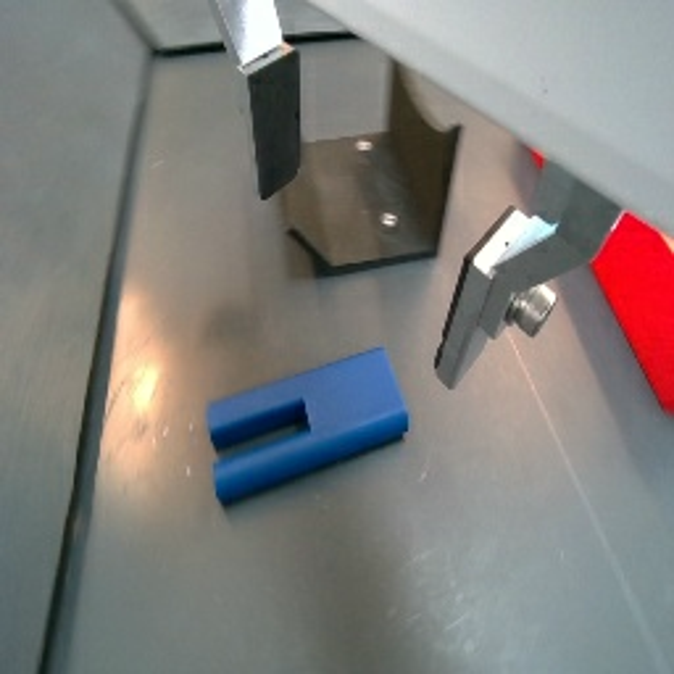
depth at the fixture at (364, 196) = 0.314 m
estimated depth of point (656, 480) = 0.209 m
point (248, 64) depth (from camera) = 0.143 m
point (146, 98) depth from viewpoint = 0.407 m
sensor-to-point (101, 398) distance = 0.235 m
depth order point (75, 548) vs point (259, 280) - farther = point (259, 280)
